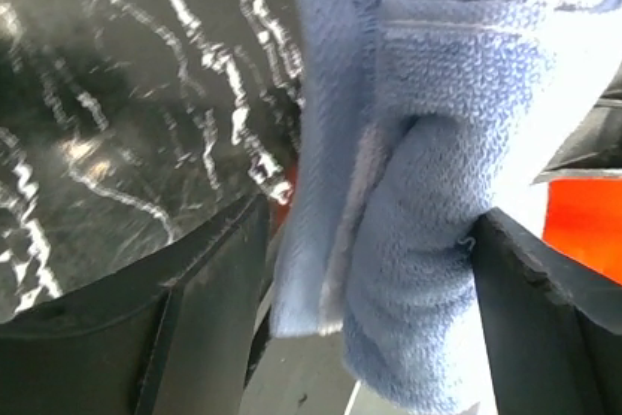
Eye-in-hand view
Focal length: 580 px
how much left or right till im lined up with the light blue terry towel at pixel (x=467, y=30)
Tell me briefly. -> Roughly 19 millimetres right.
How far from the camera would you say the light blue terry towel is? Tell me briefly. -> Close to 110 millimetres.
